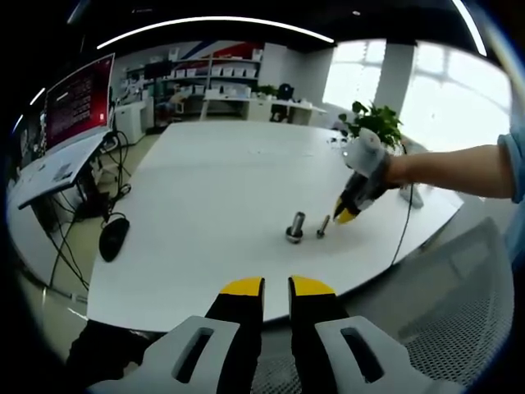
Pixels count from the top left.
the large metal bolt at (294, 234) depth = 34.7cm
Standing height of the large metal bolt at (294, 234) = 6.7cm
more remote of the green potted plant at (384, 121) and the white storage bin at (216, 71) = the white storage bin
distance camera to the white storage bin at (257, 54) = 366.0cm
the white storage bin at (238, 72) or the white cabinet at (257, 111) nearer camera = the white cabinet
